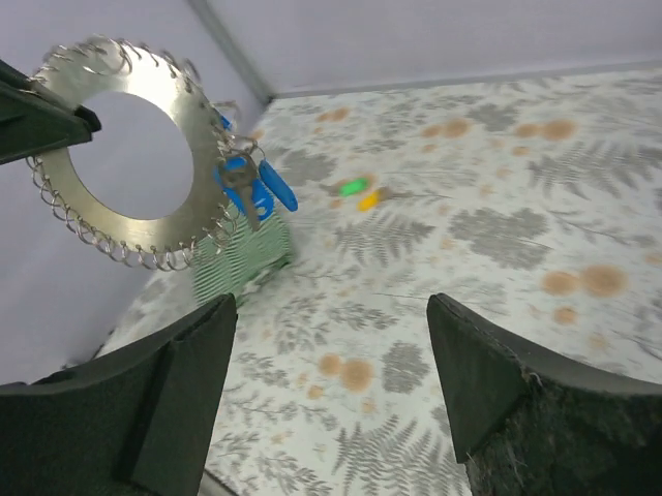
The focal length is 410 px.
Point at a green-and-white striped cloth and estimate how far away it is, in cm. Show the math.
Position in the image: (253, 255)
Endpoints: (196, 297), (285, 222)
Size in pixels = √((285 - 196)² + (297 - 222)²) = 116 px
Actual size ≈ 19.5 cm
Depth = focal length × actual size / size in pixels = 410 × 19.5 / 116 = 68.9 cm
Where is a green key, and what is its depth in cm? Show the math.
Position in the image: (355, 186)
Endpoints: (339, 192), (368, 182)
Size in pixels = √((368 - 339)² + (192 - 182)²) = 31 px
Actual size ≈ 5.0 cm
Depth = focal length × actual size / size in pixels = 410 × 5.0 / 31 = 66.1 cm
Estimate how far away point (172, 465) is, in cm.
9.2
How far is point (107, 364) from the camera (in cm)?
8.4
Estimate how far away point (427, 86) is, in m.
0.733
